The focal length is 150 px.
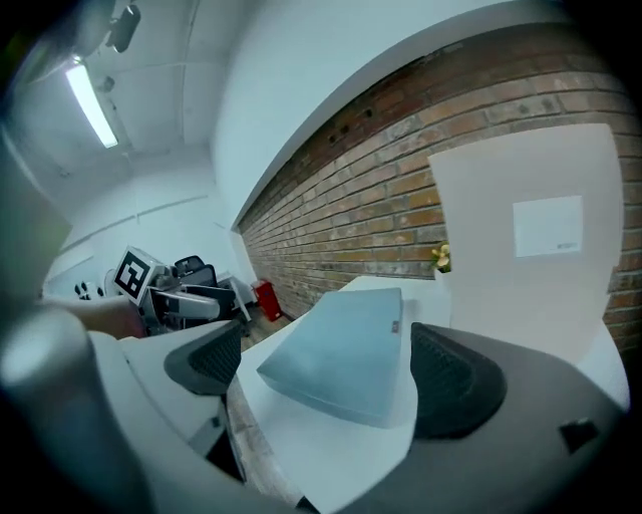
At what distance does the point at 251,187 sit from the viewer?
1016 mm

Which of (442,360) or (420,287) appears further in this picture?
(420,287)

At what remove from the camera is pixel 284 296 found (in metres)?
1.686

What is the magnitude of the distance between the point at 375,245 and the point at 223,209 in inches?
100.98

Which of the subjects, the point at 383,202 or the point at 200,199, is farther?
the point at 200,199

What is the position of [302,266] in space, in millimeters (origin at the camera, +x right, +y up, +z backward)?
(-140, -99, -1109)

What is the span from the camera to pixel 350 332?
28.3 cm

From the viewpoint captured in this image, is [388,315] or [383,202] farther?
[383,202]

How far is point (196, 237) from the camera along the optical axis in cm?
205.4

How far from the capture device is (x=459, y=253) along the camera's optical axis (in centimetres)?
13.5

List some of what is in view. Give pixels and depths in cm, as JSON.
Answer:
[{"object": "folder", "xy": [341, 356], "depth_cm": 22.9}]

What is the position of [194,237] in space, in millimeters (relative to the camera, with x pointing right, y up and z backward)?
(-2067, 254, -2036)

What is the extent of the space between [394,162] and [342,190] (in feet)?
0.818

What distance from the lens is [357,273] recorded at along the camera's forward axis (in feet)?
2.358

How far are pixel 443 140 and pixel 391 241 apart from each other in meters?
0.373

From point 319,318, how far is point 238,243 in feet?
8.275

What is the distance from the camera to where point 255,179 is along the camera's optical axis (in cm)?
92.1

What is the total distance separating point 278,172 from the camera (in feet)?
3.100
